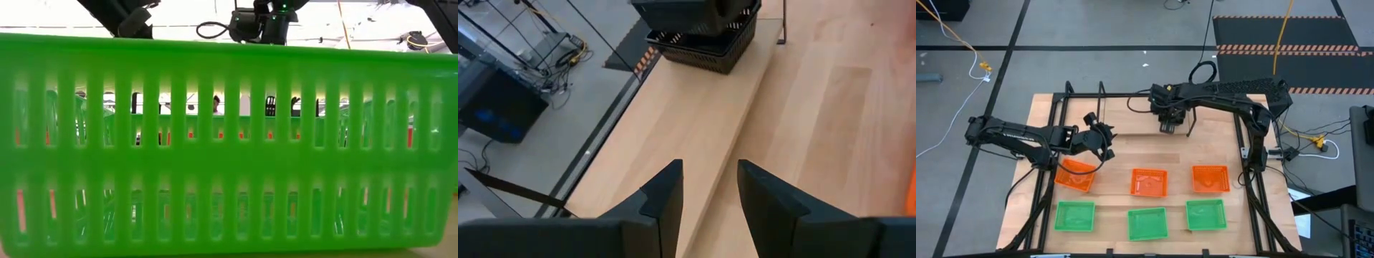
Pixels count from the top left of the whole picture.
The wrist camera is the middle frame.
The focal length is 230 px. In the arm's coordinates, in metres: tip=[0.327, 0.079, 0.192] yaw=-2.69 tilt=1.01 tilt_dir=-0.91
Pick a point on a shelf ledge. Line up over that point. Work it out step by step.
Shelf ledge: pixel (694, 121)
Spot straight below the gripper: (754, 246)
Offset right in the image: about -0.053 m
Offset up in the image: about 0.157 m
Image right, in the arm's axes = (cos(yaw), sin(yaw)) = (cos(-2.69), sin(-2.69)) = (-0.900, -0.436)
Image up, in the arm's axes = (-sin(yaw), cos(yaw)) = (0.436, -0.900)
Move = offset right * image right + offset up * image up = -0.053 * (-0.900, -0.436) + 0.157 * (0.436, -0.900) = (0.116, -0.118) m
New position = tip + move = (0.327, 0.079) + (0.116, -0.118) = (0.443, -0.039) m
Distance to move = sqrt(0.116^2 + (-0.118)^2) = 0.165 m
Lined up before the move (within 0.02 m)? 0.165 >= 0.02, so no
